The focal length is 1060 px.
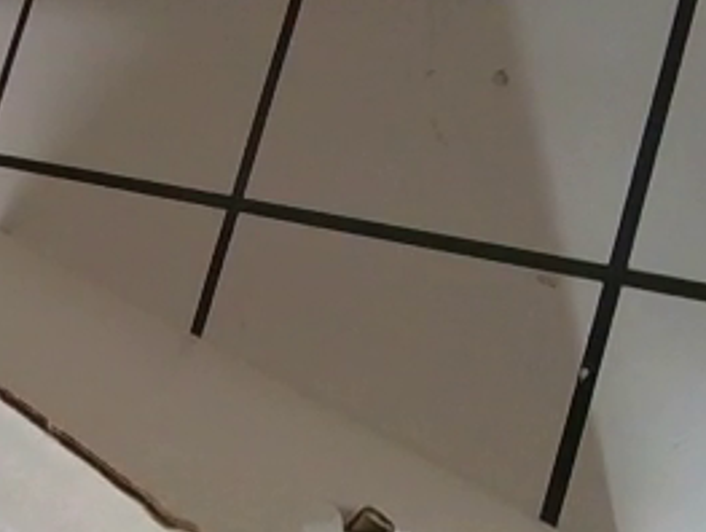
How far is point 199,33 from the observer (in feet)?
0.99

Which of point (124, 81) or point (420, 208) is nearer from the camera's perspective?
point (420, 208)

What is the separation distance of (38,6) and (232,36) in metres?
0.08

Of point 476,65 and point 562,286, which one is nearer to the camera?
point 562,286

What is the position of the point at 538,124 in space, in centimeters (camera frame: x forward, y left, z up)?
(25.3, -4.2, 3.2)

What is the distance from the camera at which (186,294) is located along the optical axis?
0.28m

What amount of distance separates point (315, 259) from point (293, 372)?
29 mm

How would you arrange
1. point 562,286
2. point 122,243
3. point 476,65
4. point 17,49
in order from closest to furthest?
point 562,286 < point 476,65 < point 122,243 < point 17,49

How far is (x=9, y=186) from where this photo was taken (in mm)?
318

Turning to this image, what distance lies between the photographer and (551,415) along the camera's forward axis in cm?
23.5

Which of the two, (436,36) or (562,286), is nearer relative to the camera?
(562,286)

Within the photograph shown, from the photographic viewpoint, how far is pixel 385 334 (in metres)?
0.26

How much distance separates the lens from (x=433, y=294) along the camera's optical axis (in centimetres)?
25.3

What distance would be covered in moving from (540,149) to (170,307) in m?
0.10

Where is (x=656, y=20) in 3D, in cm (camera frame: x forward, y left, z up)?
(24.7, -6.6, 5.4)

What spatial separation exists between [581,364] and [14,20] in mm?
212

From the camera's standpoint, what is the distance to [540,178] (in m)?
0.25

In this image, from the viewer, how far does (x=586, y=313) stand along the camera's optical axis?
0.778 feet

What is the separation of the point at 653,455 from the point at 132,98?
0.17m

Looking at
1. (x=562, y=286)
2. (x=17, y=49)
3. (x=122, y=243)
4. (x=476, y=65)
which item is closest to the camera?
(x=562, y=286)

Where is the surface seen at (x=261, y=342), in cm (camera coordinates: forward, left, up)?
(26.8, 2.3, -1.9)

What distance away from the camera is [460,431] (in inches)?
9.51

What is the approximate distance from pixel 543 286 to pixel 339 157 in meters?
0.06
